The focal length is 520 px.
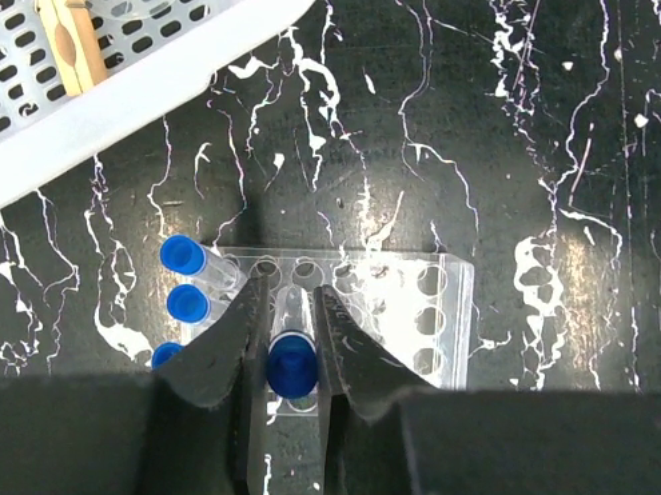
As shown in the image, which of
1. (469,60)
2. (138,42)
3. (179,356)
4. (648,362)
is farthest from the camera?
(648,362)

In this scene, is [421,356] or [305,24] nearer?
[305,24]

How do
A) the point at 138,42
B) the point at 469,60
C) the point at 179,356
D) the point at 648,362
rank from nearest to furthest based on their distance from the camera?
the point at 179,356, the point at 138,42, the point at 469,60, the point at 648,362

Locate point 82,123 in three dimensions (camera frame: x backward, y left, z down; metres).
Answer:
(-0.149, 0.074, -0.037)

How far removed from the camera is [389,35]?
0.843 feet

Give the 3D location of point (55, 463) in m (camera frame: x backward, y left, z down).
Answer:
(-0.031, 0.016, 0.013)

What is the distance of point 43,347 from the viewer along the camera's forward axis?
26.1cm

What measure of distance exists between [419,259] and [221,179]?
110 mm

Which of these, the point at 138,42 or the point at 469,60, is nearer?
the point at 138,42

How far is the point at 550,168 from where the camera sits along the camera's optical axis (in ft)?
0.895

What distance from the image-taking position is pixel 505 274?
0.913ft

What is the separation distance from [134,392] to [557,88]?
0.919 feet

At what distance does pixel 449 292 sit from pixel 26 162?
0.204 meters

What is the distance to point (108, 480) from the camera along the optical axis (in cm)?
3.4

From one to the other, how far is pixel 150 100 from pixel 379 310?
165 mm

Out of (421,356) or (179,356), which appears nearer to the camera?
(179,356)

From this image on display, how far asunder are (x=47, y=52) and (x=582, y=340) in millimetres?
310

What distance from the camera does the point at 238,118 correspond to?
25.6cm

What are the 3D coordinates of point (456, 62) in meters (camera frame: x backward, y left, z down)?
(-0.262, -0.063, -0.094)

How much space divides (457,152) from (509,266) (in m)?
0.066

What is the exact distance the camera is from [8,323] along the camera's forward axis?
0.258m

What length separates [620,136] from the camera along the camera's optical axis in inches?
10.79

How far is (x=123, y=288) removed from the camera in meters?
0.261
